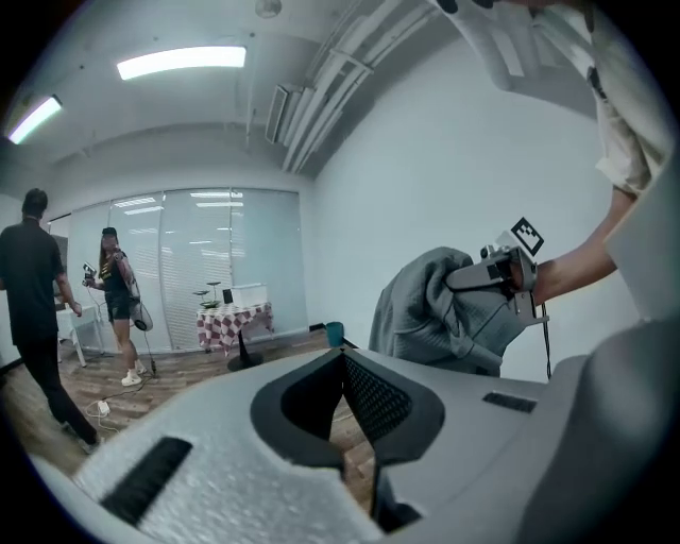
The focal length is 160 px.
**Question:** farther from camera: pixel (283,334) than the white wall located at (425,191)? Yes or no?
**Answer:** yes

